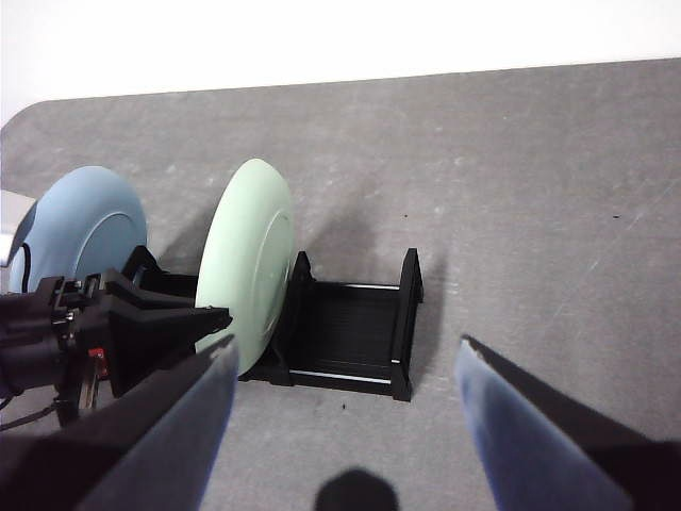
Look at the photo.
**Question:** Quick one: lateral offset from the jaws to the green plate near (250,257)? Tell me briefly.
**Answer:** Best guess: 7.3 centimeters left.

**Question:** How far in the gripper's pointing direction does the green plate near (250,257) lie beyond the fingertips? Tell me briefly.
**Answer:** About 22.0 centimeters.

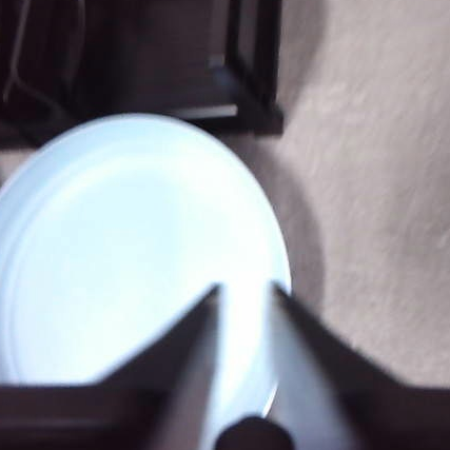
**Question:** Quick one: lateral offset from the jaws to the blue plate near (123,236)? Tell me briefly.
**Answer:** Best guess: 7.0 centimeters left.

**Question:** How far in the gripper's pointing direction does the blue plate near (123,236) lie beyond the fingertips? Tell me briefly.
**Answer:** About 13.2 centimeters.

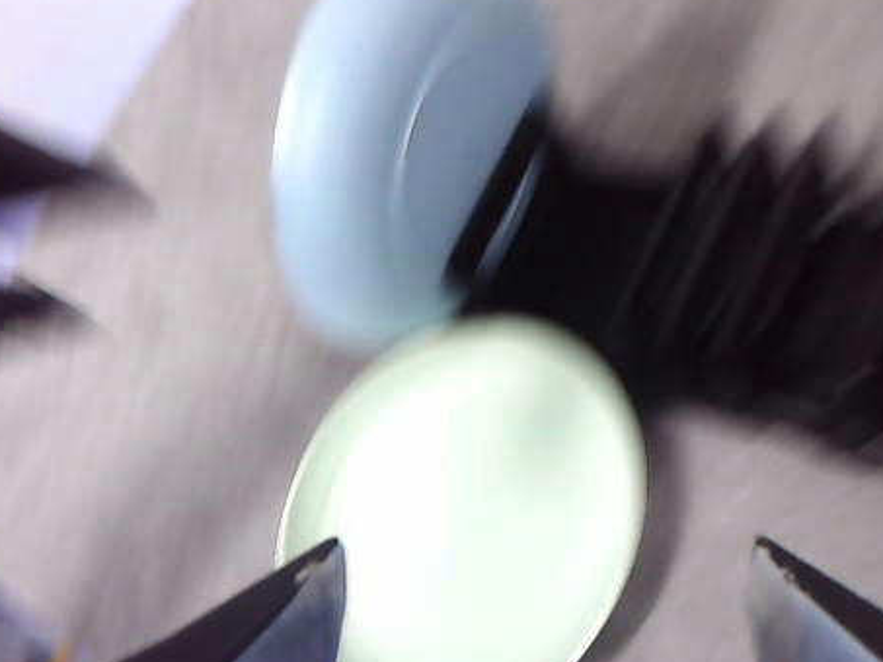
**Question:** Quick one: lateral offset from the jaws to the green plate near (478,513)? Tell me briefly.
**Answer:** Best guess: 3.4 centimeters left.

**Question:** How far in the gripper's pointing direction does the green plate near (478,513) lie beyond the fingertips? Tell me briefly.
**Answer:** About 26.7 centimeters.

